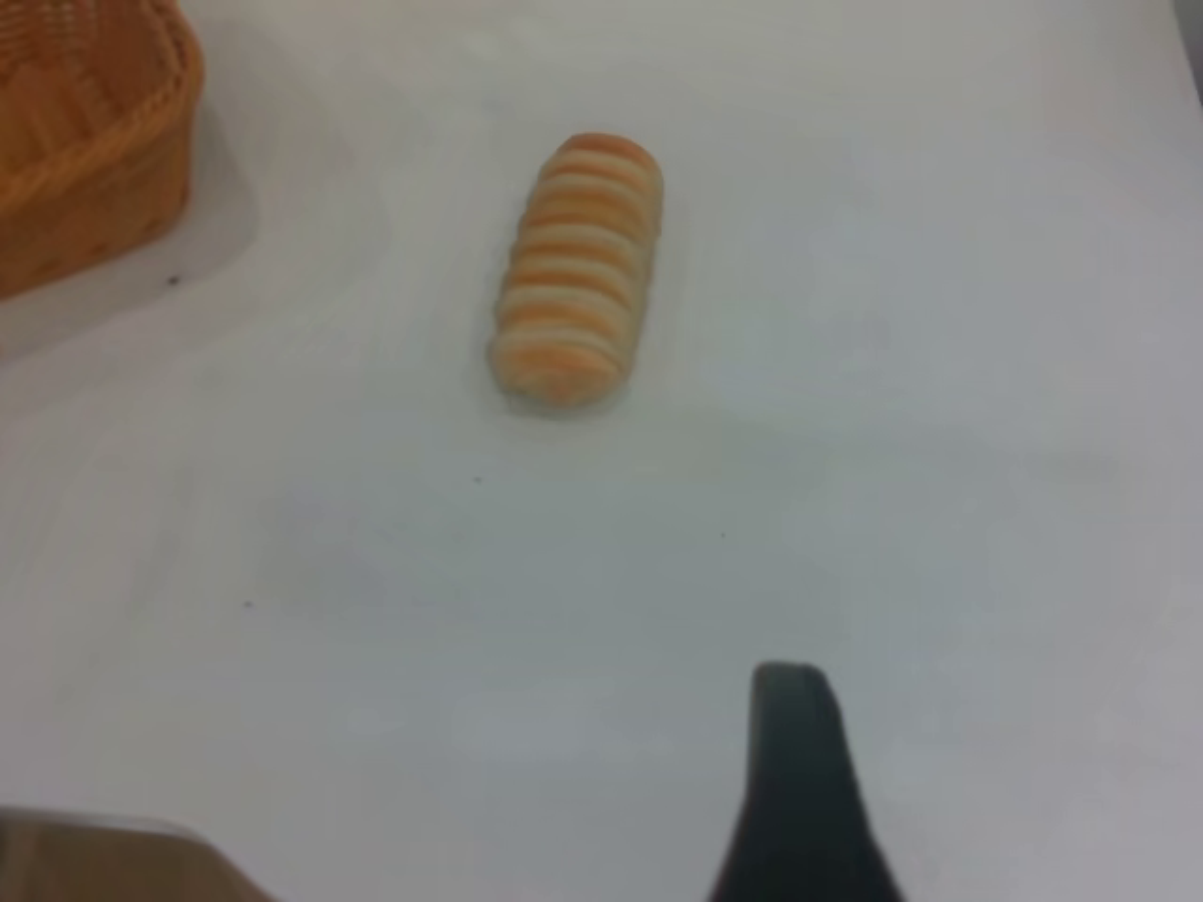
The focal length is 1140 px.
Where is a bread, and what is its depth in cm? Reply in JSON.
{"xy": [574, 292], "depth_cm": 49.0}
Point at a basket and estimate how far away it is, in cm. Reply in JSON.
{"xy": [102, 76], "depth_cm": 57.4}
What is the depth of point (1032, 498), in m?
0.502
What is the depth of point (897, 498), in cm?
49.9
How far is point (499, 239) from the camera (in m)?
0.567
